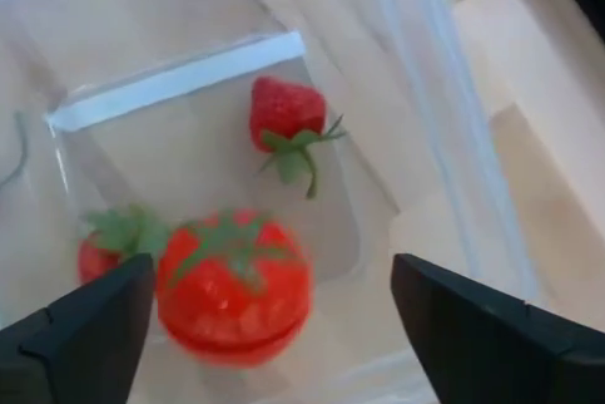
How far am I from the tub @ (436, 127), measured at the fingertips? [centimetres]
It's 12.9 centimetres.
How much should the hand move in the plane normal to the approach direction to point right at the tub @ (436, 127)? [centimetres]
Move 8.0 centimetres right and 2.1 centimetres up.
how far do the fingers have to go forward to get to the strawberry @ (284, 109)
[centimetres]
I'd say 7.4 centimetres.
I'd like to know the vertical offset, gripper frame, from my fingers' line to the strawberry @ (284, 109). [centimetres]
Go 3.3 centimetres up.
